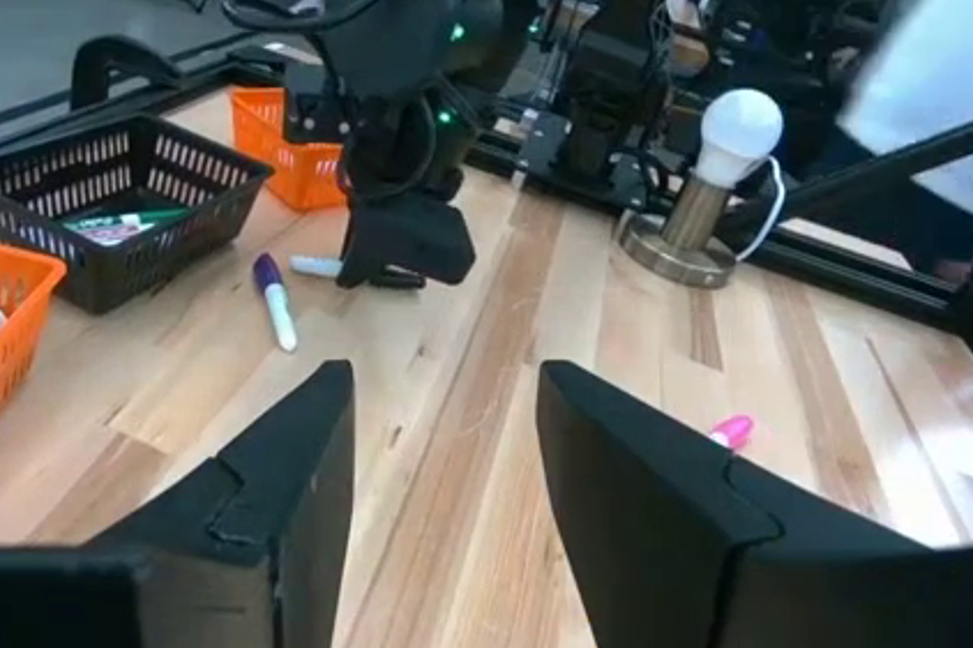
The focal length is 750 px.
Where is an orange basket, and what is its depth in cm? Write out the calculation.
Pixel: (305, 162)
Opposite edges: (231, 95), (340, 204)
Span in the image = √((340 - 231)² + (204 - 95)²) = 154 px
True span ≈ 11.7 cm
Distance = focal length × true span / span in the image = 750 × 11.7 / 154 = 57.0 cm
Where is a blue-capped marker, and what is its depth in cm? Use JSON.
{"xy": [266, 270], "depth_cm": 45.9}
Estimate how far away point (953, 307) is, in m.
0.65
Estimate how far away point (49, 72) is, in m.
2.93
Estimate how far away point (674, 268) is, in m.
0.61
